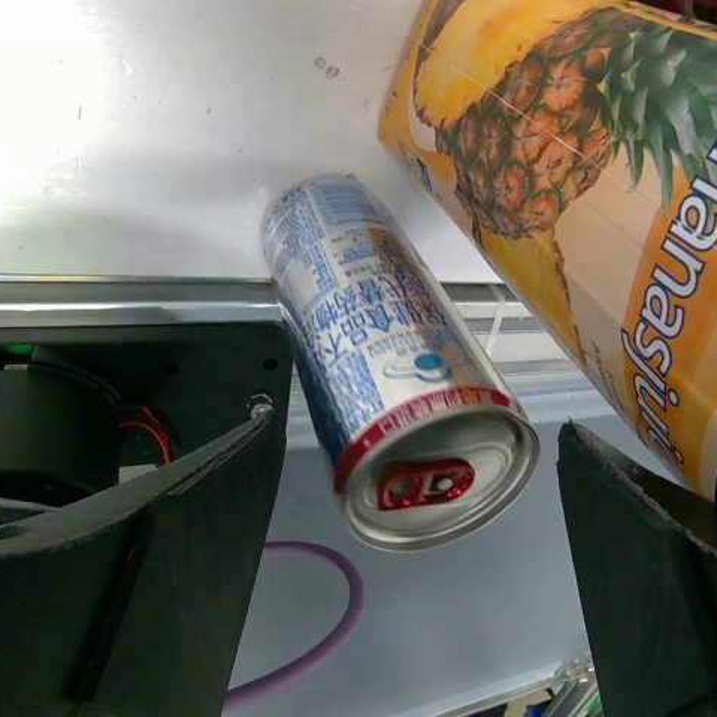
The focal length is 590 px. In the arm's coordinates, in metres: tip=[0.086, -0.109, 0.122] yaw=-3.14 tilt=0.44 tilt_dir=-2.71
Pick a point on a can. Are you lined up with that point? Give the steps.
Can: pixel (430, 444)
Going straight down, the gripper lands at: (419, 431)
Error right in the image ≈ -0.004 m
Error up in the image ≈ 0.013 m, after correcting for the viewing angle (in raw pixels, the point is below the landing spot)
Image right, in the arm's axes = (cos(yaw), sin(yaw)) = (cos(-3.14), sin(-3.14)) = (-1.000, -0.002)
Image up, in the arm's axes = (-sin(yaw), cos(yaw)) = (0.002, -1.000)
Move = error right × image right + error up × image up = -0.004 × (-1.000, -0.002) + 0.013 × (0.002, -1.000) = (0.004, -0.013) m
New position = tip + move = (0.086, -0.109) + (0.004, -0.013) = (0.090, -0.122) m
Distance to move = √(0.004² + (-0.013)²) = 0.014 m
Lined up (within 0.02 m)? 0.014 < 0.02, so yes
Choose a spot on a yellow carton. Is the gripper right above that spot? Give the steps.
Yellow carton: pixel (692, 193)
Going straight down, the gripper lands at: (419, 431)
Error right in the image ≈ 0.037 m
Error up in the image ≈ 0.070 m
Image right, in the arm's axes = (cos(yaw), sin(yaw)) = (cos(-3.14), sin(-3.14)) = (-1.000, -0.002)
Image up, in the arm's axes = (-sin(yaw), cos(yaw)) = (0.002, -1.000)
Move = error right × image right + error up × image up = 0.037 × (-1.000, -0.002) + 0.070 × (0.002, -1.000) = (-0.037, -0.070) m
New position = tip + move = (0.086, -0.109) + (-0.037, -0.070) = (0.049, -0.179) m
Distance to move = √((-0.037)² + (-0.070)²) = 0.079 m
Lined up (within 0.02 m)? 0.079 ≥ 0.02, so no
